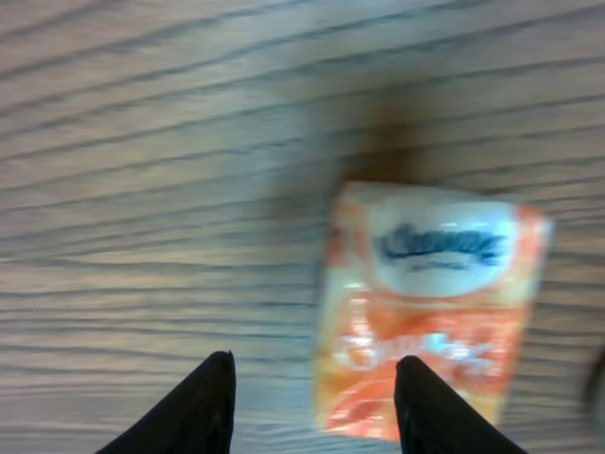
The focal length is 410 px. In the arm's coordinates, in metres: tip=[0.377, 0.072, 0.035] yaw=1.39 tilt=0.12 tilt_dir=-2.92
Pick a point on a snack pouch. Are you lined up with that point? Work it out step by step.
Snack pouch: pixel (436, 250)
Spot straight below the gripper: (324, 299)
Offset right in the image ~ 0.032 m
Offset up in the image ~ 0.019 m
Image right, in the arm's axes = (cos(yaw), sin(yaw)) = (cos(1.39), sin(1.39)) = (0.180, 0.984)
Image up, in the arm's axes = (-sin(yaw), cos(yaw)) = (-0.984, 0.180)
Move = offset right * image right + offset up * image up = 0.032 * (0.180, 0.984) + 0.019 * (-0.984, 0.180) = (-0.013, 0.035) m
New position = tip + move = (0.377, 0.072) + (-0.013, 0.035) = (0.364, 0.107) m
Length of the move = sqrt((-0.013)**2 + 0.035**2) = 0.037 m
Lined up (within 0.02 m)? 0.037 >= 0.02, so no
